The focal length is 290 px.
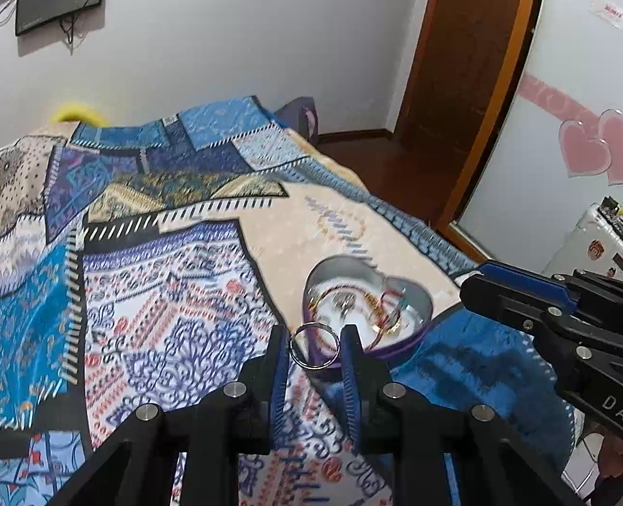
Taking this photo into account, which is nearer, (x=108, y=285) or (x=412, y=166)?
(x=108, y=285)

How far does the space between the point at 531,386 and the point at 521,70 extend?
1.121 metres

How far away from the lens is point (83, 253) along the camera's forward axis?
216 millimetres

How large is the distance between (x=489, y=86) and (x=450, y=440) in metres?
1.870

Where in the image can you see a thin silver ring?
(314, 345)

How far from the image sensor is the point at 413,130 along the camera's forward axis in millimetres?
1899

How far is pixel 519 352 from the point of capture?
0.197m

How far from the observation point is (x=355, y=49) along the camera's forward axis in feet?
4.784

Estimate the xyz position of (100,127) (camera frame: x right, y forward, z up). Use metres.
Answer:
(-0.582, 0.598, 0.350)

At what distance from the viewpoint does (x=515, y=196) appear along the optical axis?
3.084 ft

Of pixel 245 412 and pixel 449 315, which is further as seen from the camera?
pixel 449 315

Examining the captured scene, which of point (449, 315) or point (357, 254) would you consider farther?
point (357, 254)

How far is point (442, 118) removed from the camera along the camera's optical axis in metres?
1.649

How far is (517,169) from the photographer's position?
2.935 feet

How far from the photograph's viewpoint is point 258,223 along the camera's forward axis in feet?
1.011

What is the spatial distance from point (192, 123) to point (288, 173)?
312 mm

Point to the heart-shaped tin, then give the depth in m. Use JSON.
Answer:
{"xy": [354, 282], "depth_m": 0.240}

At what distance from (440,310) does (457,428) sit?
0.632 feet

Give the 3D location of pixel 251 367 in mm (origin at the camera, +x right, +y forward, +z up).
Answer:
(-20, 92, -38)
